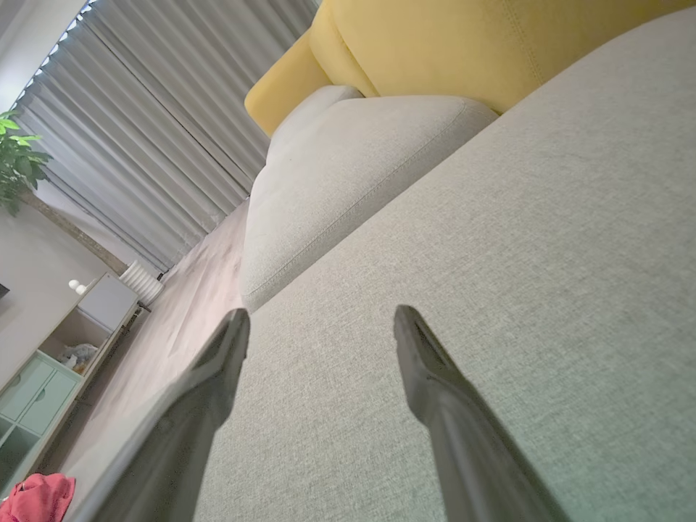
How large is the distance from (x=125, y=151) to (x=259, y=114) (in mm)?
1663

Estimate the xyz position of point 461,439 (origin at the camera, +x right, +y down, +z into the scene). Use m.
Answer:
(0.021, 0.033, 0.064)

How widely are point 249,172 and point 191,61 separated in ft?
3.544

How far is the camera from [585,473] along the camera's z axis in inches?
5.23

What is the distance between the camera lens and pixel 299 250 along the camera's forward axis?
2.055 ft

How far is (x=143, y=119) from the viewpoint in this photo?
333.6cm

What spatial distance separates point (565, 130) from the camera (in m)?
0.300

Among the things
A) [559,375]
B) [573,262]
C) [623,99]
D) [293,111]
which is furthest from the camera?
[293,111]

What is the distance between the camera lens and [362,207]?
24.11 inches

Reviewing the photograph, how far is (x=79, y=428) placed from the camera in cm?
194.8

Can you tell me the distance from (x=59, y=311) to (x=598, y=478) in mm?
3475

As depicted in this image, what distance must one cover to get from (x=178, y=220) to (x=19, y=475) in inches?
106.99

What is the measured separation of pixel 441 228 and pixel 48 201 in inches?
166.42

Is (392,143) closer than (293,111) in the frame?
Yes

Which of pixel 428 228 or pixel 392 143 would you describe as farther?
pixel 392 143

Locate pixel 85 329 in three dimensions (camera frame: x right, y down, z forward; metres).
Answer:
(-1.936, 0.500, 2.427)

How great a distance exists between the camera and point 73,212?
3.483 metres

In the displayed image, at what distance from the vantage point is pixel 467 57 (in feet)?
2.028

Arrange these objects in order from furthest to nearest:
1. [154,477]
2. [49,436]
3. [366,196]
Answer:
1. [49,436]
2. [366,196]
3. [154,477]

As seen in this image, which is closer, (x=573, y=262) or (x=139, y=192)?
(x=573, y=262)

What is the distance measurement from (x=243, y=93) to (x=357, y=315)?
11.960 ft

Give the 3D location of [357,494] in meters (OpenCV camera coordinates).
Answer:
(0.005, 0.120, 0.175)

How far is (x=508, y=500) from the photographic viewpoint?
0.056 m
